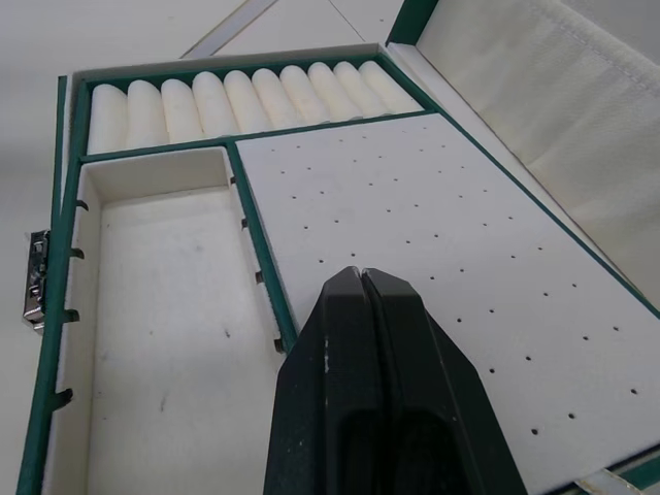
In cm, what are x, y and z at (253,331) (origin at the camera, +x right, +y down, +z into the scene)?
(-2.1, 2.4, 11.3)

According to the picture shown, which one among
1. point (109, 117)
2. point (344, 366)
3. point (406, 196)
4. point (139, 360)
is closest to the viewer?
point (344, 366)

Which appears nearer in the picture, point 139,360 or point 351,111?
point 139,360

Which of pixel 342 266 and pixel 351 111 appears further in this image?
pixel 351 111

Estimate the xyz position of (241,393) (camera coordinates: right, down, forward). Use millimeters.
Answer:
(-22, 37, 102)

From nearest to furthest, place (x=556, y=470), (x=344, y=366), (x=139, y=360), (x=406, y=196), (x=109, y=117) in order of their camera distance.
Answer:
(x=344, y=366), (x=556, y=470), (x=139, y=360), (x=406, y=196), (x=109, y=117)

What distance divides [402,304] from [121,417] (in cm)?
7.5

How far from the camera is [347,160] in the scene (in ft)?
0.456

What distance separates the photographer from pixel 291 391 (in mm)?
61

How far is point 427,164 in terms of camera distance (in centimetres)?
14.2

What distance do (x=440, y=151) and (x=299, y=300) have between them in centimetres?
8.3

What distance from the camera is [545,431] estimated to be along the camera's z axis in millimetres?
88

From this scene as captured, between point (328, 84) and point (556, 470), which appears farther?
point (328, 84)

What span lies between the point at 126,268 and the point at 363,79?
0.134 m

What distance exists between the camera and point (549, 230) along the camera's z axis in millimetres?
128

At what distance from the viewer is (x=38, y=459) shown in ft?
0.249

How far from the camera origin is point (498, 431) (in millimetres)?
60

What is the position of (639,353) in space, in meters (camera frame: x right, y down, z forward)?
(0.079, 0.027, 0.101)

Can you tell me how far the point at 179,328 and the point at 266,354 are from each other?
26mm

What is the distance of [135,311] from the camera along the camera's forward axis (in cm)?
11.4

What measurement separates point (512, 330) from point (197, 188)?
0.112 metres

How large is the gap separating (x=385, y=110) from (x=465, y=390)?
0.428 ft

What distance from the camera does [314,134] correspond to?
147mm
